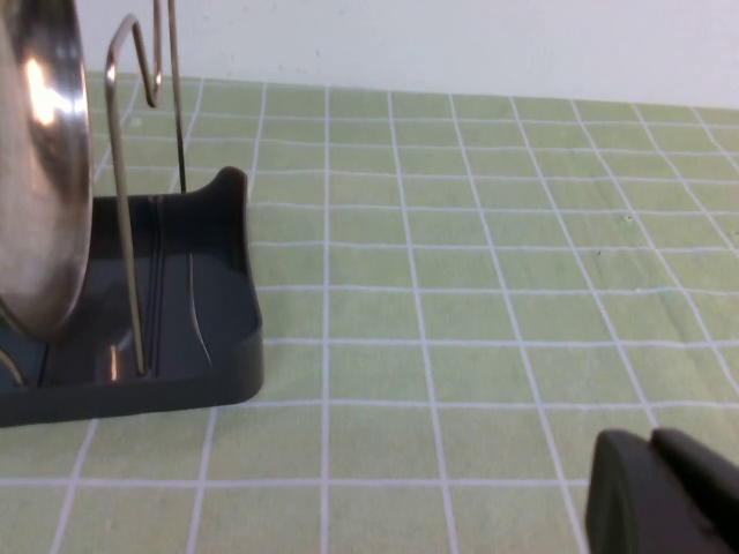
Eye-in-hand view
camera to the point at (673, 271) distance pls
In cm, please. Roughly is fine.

45 cm

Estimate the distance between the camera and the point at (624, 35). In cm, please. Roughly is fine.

61 cm

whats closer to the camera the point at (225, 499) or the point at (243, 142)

the point at (225, 499)

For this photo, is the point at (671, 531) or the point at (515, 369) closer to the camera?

the point at (671, 531)

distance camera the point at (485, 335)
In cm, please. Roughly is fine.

39 cm

